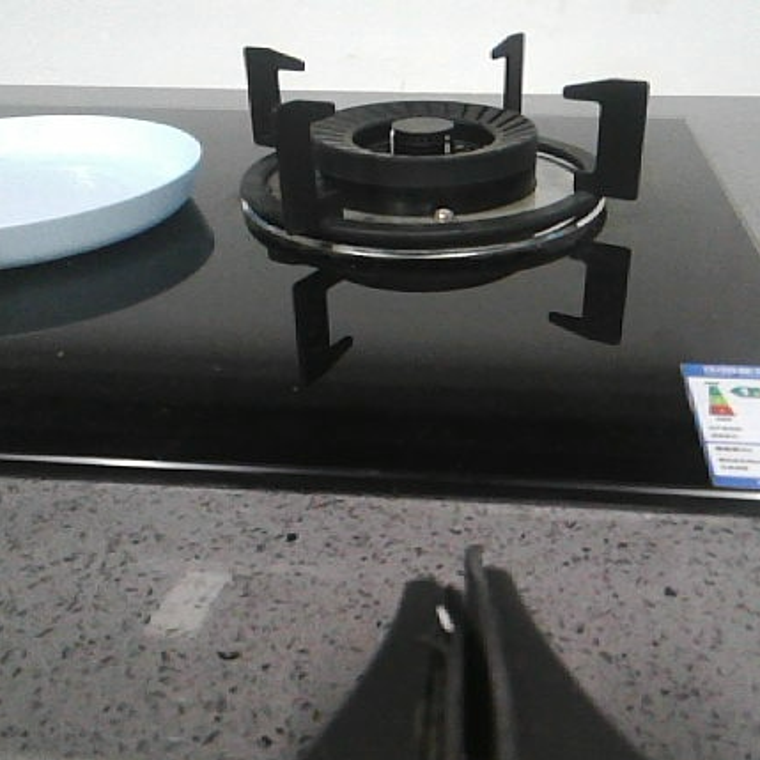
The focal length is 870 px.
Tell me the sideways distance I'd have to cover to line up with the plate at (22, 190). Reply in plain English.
Approximately 211 millimetres to the left.
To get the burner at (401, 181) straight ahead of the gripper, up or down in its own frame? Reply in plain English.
Go up.
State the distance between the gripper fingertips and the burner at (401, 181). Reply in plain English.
Approximately 289 millimetres.
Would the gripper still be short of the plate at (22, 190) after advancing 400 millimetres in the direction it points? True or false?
false
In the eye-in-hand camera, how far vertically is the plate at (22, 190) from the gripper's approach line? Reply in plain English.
18 millimetres up.
